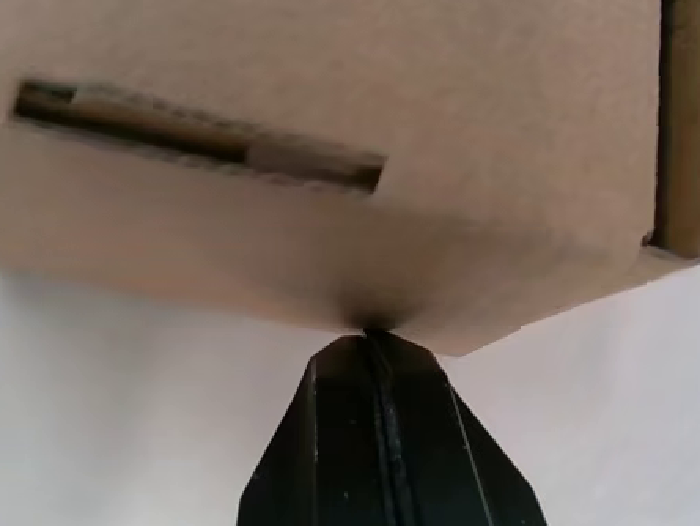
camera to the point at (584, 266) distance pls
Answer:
It's 6.5 cm away.
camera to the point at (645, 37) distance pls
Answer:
It's 6.9 cm away.
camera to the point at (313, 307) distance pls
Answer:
It's 9.1 cm away.
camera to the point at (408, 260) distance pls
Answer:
It's 6.7 cm away.
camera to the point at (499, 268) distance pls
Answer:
It's 6.7 cm away.
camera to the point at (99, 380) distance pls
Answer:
It's 10.4 cm away.
